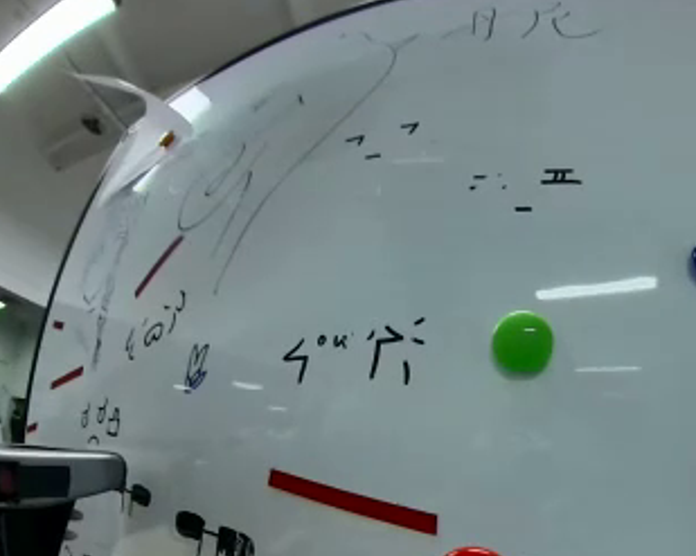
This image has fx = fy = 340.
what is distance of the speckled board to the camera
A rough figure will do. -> The camera can't see the speckled board from here.
